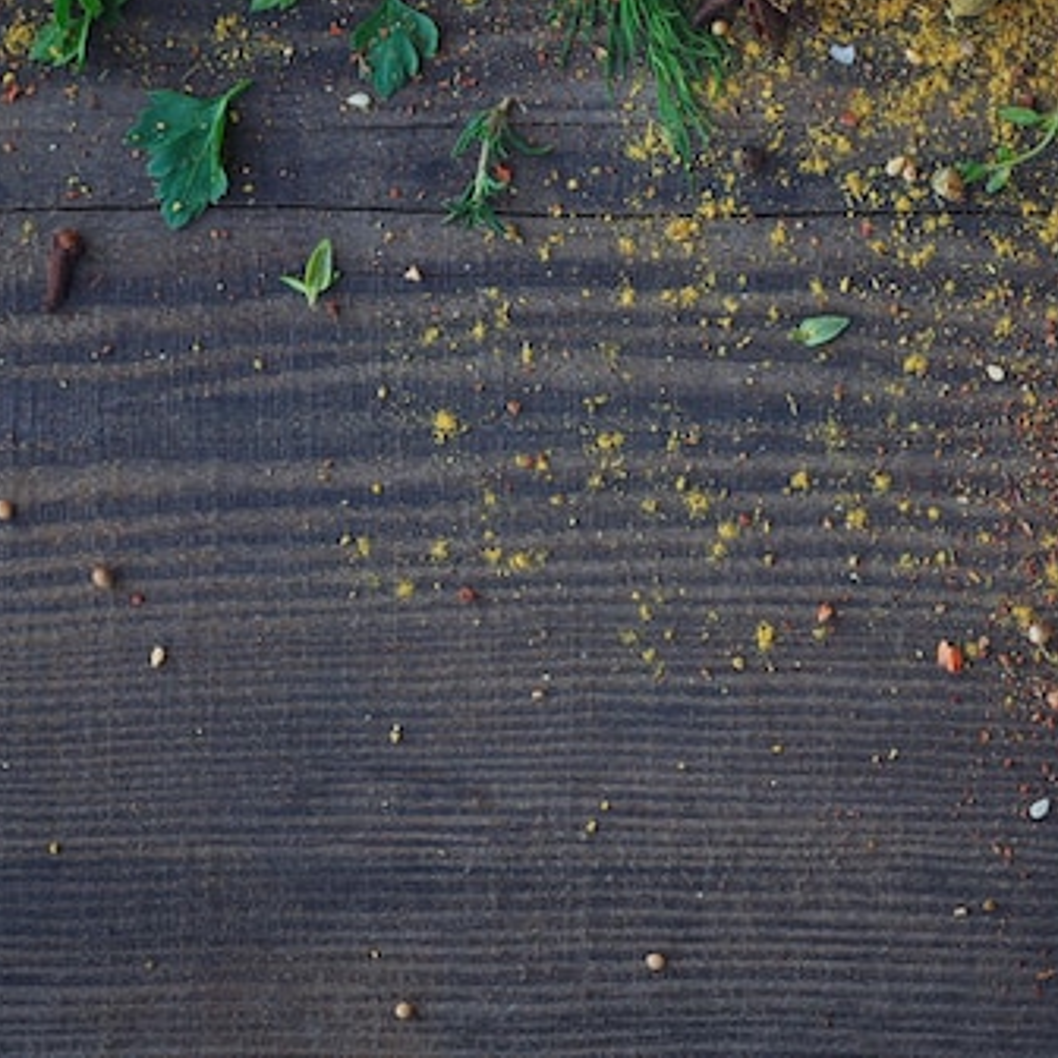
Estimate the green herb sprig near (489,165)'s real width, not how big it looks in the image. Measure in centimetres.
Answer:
1.3 centimetres
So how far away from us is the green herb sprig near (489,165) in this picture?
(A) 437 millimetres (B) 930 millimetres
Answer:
A
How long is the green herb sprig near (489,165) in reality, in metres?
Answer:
0.019 metres
